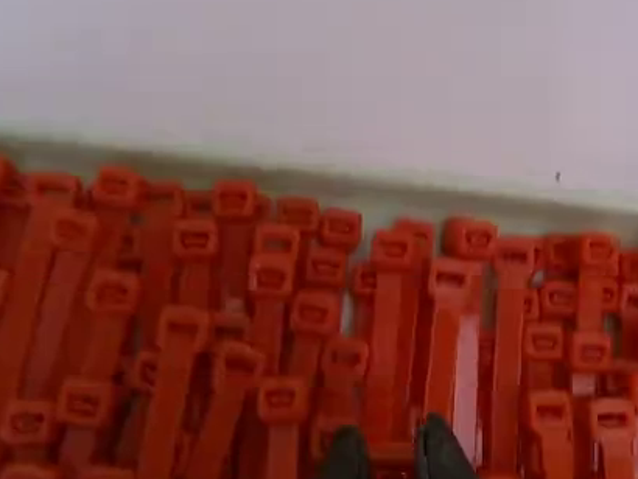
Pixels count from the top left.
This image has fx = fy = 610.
**camera to the spot at pixel x=573, y=381 distance pls**
About 12.5 cm.

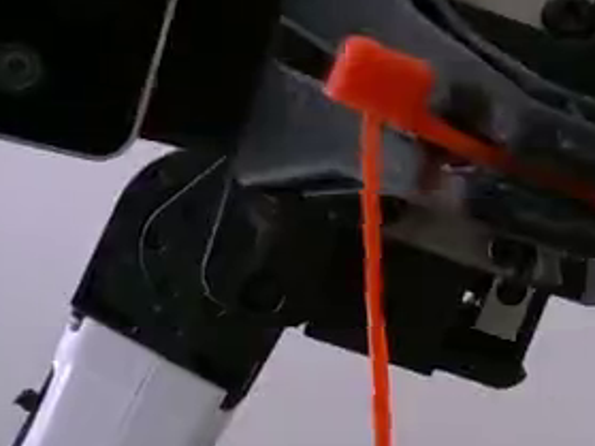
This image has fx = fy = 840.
**camera to the spot at pixel x=472, y=391 distance pls**
About 83.2 cm.

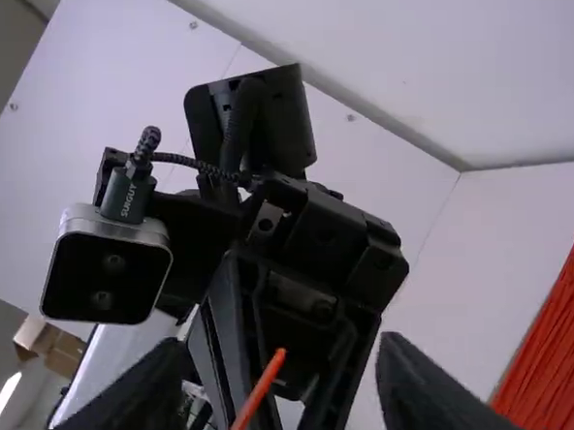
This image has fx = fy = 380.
**camera to the spot at pixel x=79, y=125 distance pls**
About 83.5 cm.

